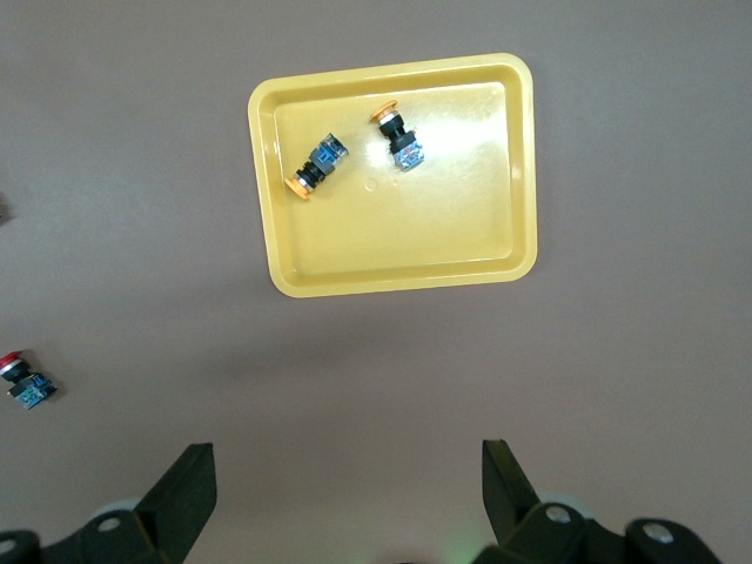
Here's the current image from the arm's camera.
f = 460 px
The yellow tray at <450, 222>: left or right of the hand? Right
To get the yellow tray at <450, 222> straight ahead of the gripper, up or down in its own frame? Up
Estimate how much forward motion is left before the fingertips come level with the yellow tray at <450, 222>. About 42.4 centimetres
